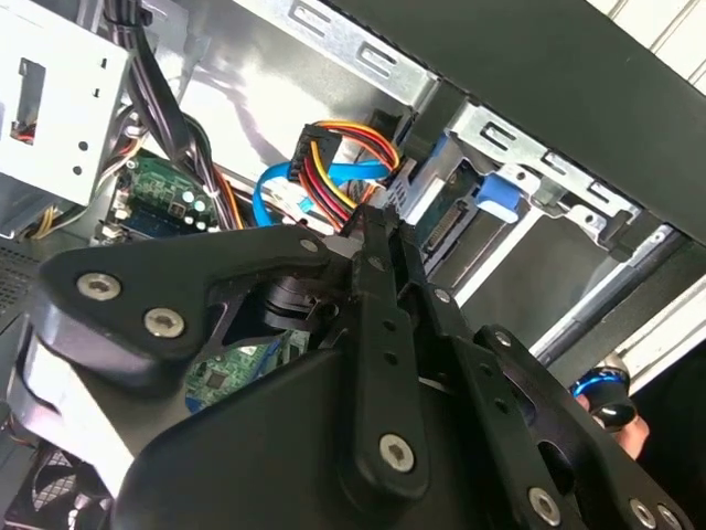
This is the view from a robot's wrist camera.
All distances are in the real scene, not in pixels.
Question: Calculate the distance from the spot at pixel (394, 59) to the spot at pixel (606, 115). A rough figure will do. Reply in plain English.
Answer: The Euclidean distance from the spot at pixel (394, 59) to the spot at pixel (606, 115) measures 68 mm.

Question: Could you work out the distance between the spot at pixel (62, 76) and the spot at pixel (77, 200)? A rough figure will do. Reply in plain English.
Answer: The vector from the spot at pixel (62, 76) to the spot at pixel (77, 200) has a length of 44 mm.

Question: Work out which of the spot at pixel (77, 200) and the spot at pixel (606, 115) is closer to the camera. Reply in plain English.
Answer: The spot at pixel (77, 200) and the spot at pixel (606, 115) differ in depth, and the closer of them is the spot at pixel (606, 115).

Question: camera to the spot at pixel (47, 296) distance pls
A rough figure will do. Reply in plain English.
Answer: The spot at pixel (47, 296) has a depth from the camera of 63 mm.

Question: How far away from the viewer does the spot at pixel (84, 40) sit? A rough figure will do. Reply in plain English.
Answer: The distance between the lens and the spot at pixel (84, 40) is 132 mm.

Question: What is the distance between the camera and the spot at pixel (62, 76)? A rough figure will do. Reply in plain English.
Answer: Relative to the camera, the spot at pixel (62, 76) sits at a depth of 137 mm.

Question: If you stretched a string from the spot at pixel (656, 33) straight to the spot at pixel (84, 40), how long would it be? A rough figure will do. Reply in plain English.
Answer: A string stretched from the spot at pixel (656, 33) to the spot at pixel (84, 40) would measure 331 mm.

